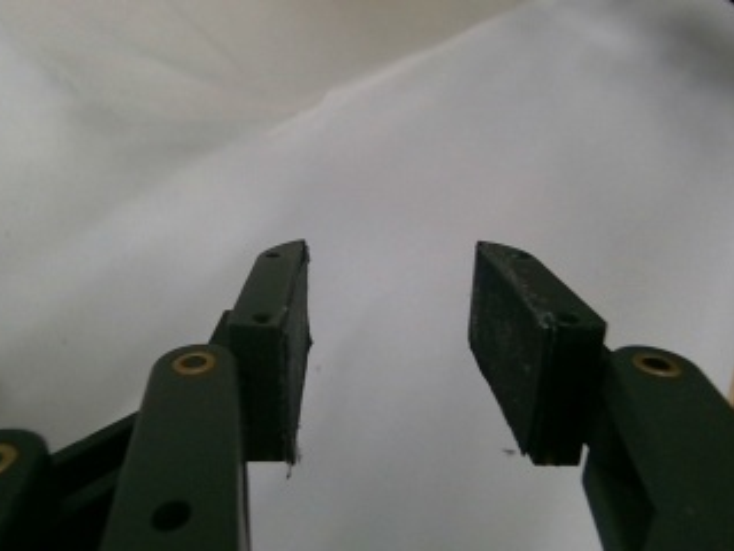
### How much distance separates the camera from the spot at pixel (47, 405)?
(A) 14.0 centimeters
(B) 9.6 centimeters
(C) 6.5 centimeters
A

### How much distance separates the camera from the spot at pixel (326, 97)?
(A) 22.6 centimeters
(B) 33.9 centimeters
A

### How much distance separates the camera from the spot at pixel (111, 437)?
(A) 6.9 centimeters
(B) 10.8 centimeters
A

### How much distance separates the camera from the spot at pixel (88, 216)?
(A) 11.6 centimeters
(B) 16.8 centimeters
B

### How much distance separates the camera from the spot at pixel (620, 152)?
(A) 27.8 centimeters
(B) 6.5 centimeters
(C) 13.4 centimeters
A

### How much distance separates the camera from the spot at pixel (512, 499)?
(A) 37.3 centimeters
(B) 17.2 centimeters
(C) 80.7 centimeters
B

